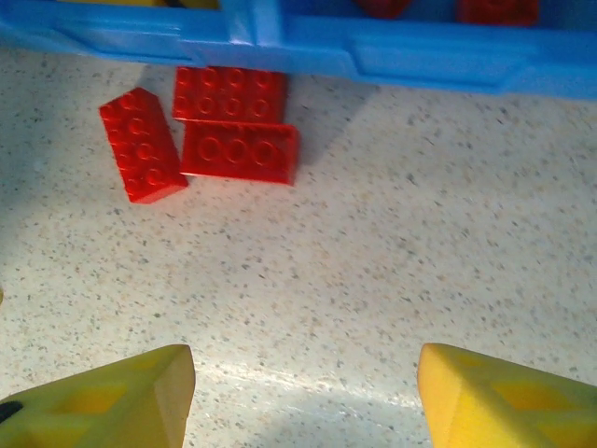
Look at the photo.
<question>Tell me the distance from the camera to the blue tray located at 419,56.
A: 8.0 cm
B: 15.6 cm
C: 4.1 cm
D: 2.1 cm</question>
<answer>B</answer>
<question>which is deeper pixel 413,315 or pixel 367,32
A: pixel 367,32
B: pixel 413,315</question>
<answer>B</answer>
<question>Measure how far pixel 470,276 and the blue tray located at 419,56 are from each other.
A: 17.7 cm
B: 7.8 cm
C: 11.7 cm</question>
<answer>C</answer>
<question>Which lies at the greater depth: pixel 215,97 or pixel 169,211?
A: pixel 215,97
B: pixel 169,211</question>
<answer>B</answer>
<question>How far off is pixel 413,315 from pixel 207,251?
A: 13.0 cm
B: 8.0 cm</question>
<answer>A</answer>
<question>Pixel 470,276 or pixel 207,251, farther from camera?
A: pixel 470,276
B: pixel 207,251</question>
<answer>B</answer>
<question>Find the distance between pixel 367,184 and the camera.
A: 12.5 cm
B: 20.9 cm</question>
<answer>B</answer>
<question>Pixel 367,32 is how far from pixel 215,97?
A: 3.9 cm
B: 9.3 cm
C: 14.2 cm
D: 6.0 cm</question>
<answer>B</answer>
